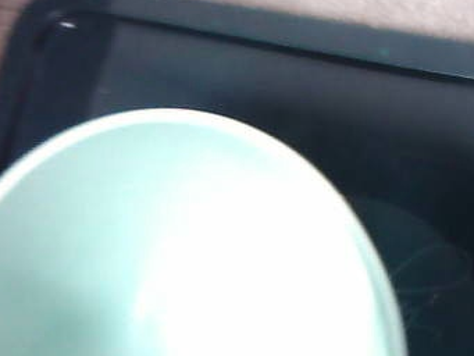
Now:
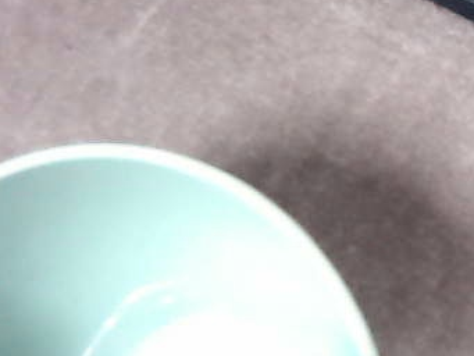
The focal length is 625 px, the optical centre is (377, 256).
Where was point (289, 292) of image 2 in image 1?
out of view
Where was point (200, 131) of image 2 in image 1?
out of view
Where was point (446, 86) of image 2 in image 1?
out of view
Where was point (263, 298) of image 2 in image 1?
out of view
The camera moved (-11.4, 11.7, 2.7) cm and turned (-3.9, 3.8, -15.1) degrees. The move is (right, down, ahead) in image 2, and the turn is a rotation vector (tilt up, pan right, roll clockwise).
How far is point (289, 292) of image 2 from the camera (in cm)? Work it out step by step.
Same point in image 1: out of view, so can't triangulate
Estimated depth ≈ 15.2 cm
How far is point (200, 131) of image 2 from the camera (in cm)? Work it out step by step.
Same point in image 1: out of view, so can't triangulate
Estimated depth ≈ 17.8 cm
